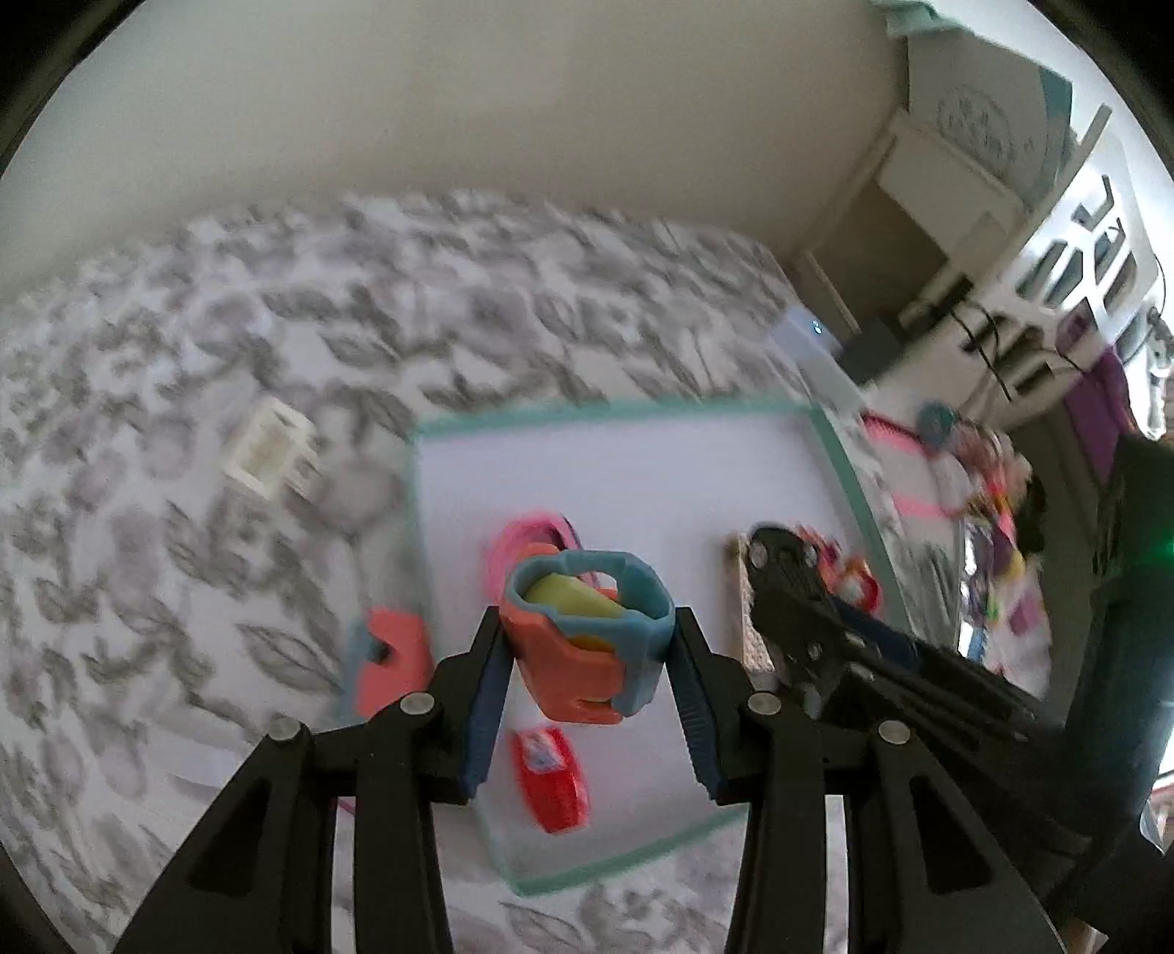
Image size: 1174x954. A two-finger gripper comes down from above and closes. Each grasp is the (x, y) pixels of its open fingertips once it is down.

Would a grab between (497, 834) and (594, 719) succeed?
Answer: No

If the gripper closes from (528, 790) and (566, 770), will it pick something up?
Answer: No

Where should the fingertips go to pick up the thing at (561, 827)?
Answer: [[496, 790], [594, 760]]

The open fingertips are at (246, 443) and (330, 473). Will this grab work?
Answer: Yes

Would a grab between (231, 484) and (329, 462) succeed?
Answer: Yes

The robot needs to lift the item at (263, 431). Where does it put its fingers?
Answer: [[222, 498], [335, 426]]

